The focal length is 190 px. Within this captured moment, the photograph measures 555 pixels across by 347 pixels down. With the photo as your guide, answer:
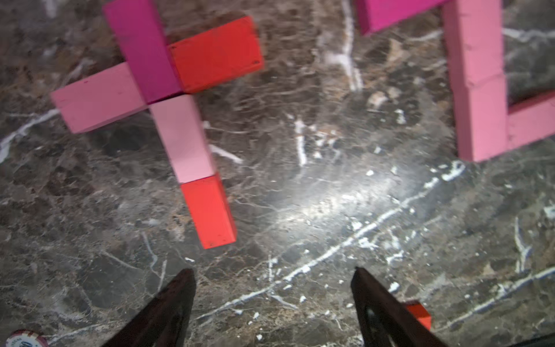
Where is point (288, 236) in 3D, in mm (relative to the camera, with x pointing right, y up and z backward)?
(15, -63, -191)

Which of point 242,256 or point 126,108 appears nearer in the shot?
point 126,108

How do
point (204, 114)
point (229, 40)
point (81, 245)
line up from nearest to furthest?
point (229, 40)
point (204, 114)
point (81, 245)

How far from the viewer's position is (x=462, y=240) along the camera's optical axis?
7.93 inches

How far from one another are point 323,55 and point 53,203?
0.261 meters

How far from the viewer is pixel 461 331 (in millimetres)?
236

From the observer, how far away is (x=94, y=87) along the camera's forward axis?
13.9 centimetres

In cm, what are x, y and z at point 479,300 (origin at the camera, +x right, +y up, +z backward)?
(24.0, -14.3, -22.4)

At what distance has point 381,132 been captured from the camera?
168 mm

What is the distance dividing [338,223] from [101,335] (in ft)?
0.925

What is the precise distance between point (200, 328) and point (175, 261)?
8.6 centimetres

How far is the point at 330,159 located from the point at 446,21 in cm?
12.6

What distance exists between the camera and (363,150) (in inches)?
6.78

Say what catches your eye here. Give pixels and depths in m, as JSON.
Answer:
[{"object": "bare marble table", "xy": [301, 195], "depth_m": 0.181}]

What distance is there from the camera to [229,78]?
147mm

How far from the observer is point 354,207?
186 mm

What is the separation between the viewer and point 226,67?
139mm
